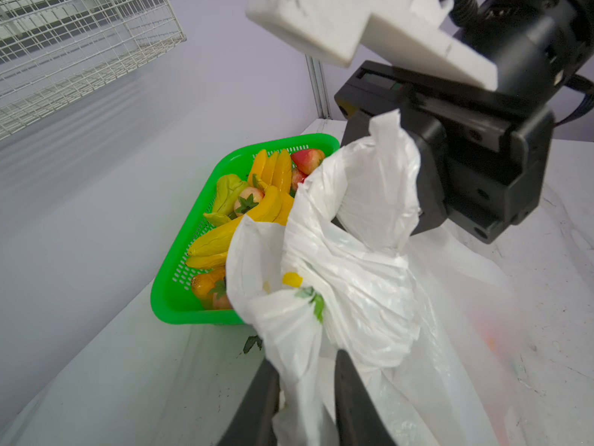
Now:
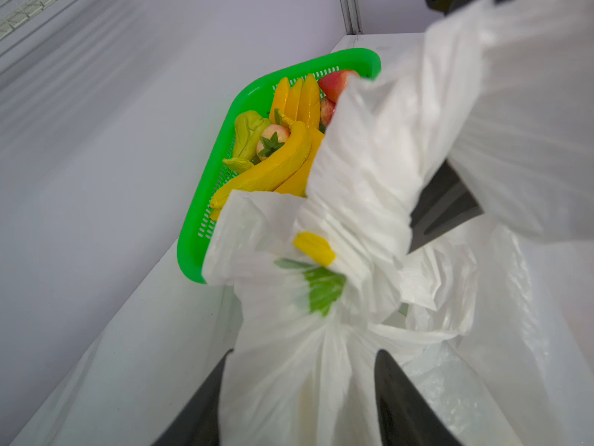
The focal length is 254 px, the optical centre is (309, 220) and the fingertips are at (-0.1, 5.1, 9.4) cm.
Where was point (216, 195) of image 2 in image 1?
[194, 245]
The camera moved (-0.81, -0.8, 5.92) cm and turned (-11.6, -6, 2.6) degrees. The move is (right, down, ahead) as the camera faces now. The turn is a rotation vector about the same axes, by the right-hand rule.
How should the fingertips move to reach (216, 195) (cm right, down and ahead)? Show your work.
Same point in image 1: (194, 245)
Lens distortion: small, but non-square pixels can throw off triangulation
Depth by eye ≈ 31.5 cm
Right of the camera ≈ -11.5 cm
Down from the camera ≈ -2.8 cm
Offset = (right, down, depth) − fingertips = (-11.5, -2.8, 31.5) − (-0.1, 5.1, 9.4) = (-11.4, -7.9, 22.1) cm
Between the fingers? no
